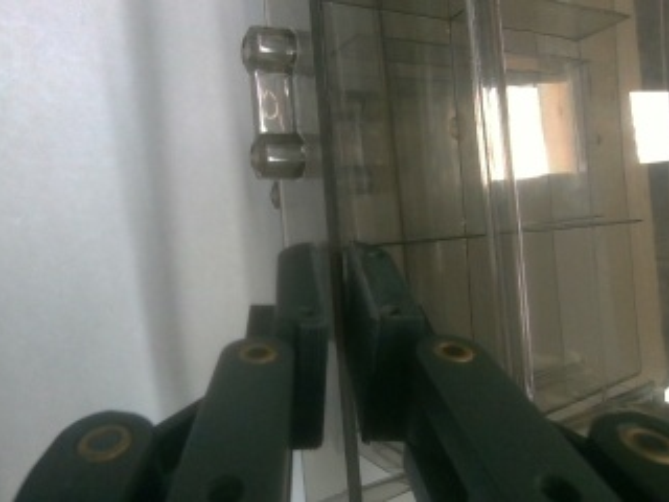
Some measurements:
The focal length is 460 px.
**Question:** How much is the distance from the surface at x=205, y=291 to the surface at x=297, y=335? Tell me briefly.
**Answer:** Around 11.9 cm, point to point.

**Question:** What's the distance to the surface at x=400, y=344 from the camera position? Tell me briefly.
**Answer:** It's 7.7 cm away.

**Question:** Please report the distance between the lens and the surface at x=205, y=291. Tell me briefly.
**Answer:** It's roughly 18.5 cm from the lens.

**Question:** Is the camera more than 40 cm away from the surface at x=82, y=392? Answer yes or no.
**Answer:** no

